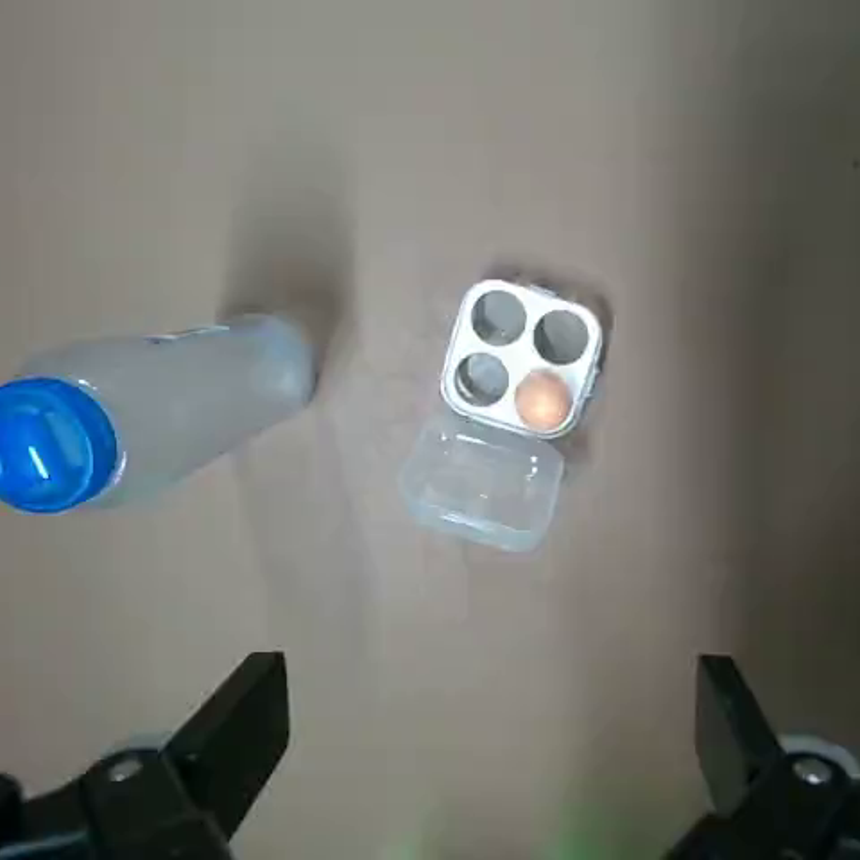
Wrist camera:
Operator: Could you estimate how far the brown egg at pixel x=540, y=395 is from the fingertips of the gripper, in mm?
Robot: The brown egg at pixel x=540, y=395 is 347mm away.
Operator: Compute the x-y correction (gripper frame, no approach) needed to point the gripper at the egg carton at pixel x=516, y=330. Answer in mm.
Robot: It's 11mm left and 85mm up in the gripper's frame.
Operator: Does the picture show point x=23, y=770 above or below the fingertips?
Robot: Point x=23, y=770 appears below the fingertips in the picture.
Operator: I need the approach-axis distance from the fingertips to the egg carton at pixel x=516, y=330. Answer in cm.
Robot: 37.3cm from the fingertips.
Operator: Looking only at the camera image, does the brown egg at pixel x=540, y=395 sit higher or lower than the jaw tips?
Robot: In the camera image, the brown egg at pixel x=540, y=395 appears higher than the jaw tips.
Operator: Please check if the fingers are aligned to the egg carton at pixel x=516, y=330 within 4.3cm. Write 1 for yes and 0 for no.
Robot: 0
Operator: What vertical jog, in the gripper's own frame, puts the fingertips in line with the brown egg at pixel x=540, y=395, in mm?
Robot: The up/down move of the end effector in its own frame that lines it up with the brown egg at pixel x=540, y=395 is 39mm up.
